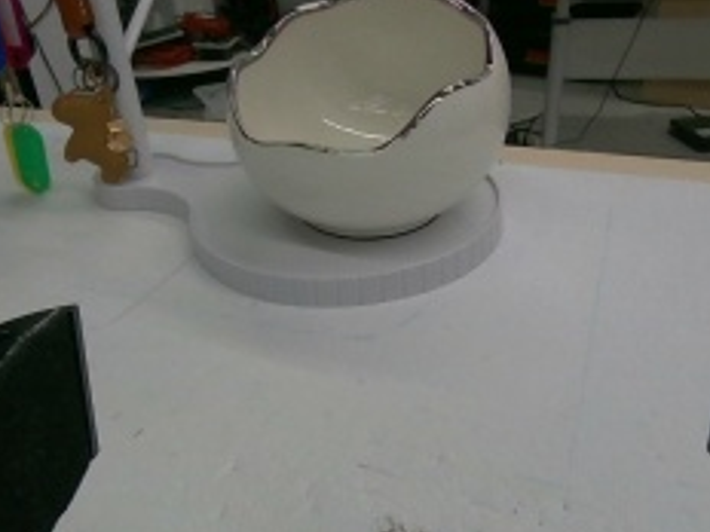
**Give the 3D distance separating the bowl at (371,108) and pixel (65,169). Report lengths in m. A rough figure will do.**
0.24m

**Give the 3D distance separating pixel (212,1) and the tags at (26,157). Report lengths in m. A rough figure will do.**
3.03m

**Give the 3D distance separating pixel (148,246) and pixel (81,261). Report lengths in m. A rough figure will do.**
0.04m

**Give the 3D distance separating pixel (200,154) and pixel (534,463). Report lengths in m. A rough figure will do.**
0.34m

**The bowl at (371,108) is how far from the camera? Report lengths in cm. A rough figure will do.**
37cm

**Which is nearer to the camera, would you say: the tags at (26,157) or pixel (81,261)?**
pixel (81,261)

